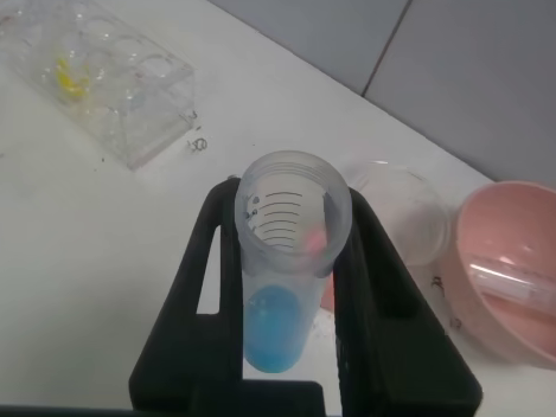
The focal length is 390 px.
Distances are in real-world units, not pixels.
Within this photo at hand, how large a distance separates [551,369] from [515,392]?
0.212 feet

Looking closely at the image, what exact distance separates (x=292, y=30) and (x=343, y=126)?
0.138 meters

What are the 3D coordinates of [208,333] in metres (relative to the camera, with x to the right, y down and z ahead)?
(-0.014, 0.025, 0.076)

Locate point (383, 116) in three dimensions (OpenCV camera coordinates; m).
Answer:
(0.122, -0.107, 0.457)

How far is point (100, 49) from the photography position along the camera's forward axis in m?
0.334

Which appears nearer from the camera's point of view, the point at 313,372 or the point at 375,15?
the point at 313,372

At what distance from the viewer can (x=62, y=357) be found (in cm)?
25.8

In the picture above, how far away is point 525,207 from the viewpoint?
1.124 ft

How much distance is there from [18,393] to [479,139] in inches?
18.22

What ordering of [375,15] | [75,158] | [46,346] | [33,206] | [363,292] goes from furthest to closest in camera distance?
[375,15], [75,158], [33,206], [46,346], [363,292]

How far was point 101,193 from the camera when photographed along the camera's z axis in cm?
33.2

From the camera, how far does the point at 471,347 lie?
1.070 feet

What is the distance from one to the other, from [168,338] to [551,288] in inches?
13.99

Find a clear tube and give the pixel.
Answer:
[532, 290]

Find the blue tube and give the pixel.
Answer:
[285, 273]

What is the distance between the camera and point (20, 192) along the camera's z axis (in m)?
0.316

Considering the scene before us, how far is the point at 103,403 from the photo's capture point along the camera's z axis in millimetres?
249

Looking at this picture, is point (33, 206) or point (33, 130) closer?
point (33, 206)

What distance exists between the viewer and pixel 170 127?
0.384 meters
